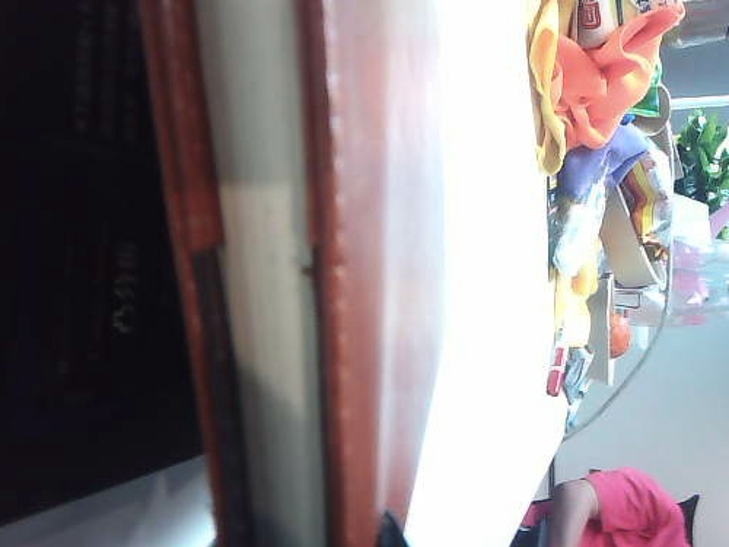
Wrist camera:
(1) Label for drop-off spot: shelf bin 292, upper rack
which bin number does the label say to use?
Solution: The label says bin 292.
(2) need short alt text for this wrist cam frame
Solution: Sideways view of a cluttered white table
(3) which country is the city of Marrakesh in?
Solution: Marrakesh is in Morocco.
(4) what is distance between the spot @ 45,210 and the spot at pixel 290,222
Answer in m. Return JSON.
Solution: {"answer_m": 0.074}
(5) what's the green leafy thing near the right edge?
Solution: A plant
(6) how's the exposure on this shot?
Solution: It's uneven, with the table blown out to white and the left side nearly black.
